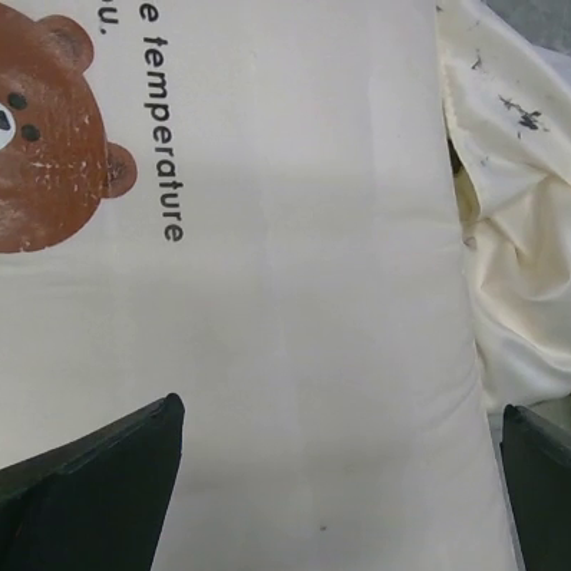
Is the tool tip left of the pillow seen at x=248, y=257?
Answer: No.
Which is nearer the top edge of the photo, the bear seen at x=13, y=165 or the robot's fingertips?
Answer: The bear seen at x=13, y=165.
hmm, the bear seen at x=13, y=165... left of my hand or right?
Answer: Left.
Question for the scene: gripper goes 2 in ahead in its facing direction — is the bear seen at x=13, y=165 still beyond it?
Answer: Yes.
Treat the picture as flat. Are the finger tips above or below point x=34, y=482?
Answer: Above.
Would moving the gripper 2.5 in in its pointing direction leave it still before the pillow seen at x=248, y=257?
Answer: Yes.
